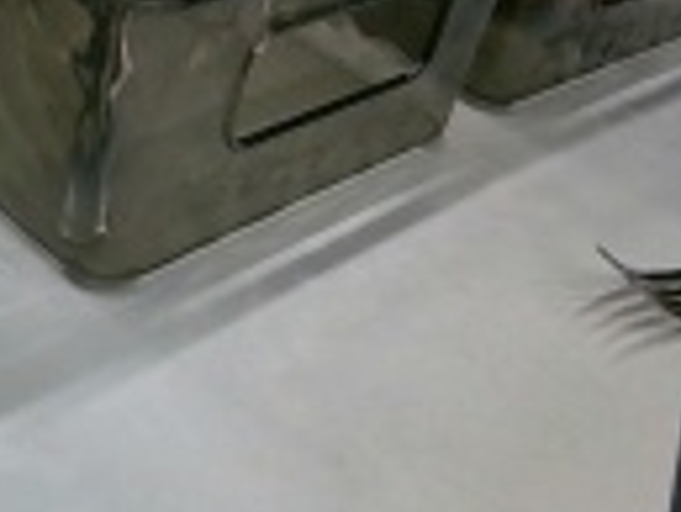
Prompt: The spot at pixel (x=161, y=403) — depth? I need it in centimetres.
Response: About 25.0 cm from the camera.

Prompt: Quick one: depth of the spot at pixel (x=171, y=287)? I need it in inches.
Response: It's roughly 11.1 in from the lens.

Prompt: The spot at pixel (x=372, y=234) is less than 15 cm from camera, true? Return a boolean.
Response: false

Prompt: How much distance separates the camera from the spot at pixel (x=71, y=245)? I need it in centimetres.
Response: Close to 26.9 cm.

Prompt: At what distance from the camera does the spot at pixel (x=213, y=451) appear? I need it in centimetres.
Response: I'd say 24.3 cm.

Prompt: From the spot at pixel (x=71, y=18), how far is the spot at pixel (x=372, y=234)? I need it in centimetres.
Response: ~11.5 cm

